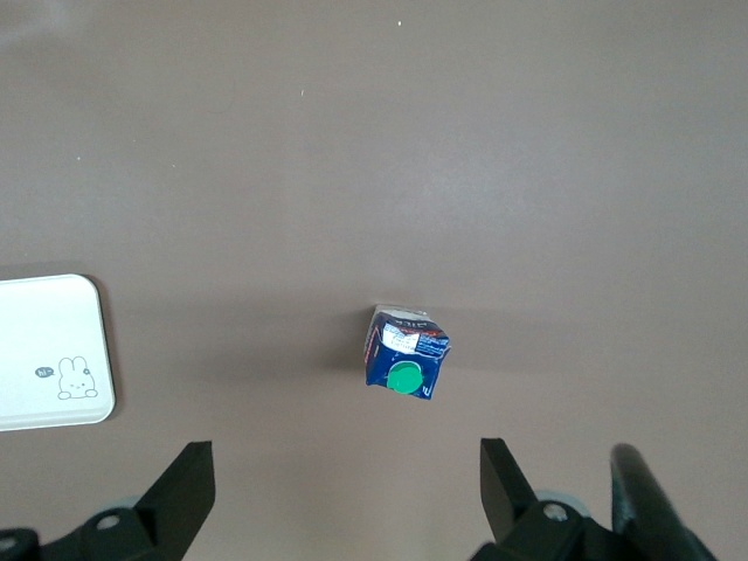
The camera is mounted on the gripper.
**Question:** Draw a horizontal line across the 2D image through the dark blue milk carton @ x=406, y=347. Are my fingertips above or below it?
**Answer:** Below.

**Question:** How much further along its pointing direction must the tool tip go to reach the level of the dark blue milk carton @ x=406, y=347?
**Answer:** 10.6 in.

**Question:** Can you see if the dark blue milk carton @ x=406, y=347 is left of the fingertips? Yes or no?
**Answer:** no

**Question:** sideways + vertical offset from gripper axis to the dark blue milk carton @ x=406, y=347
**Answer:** 1.6 in right; 1.4 in down.

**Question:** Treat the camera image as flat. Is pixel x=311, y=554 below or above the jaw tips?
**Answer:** Below.

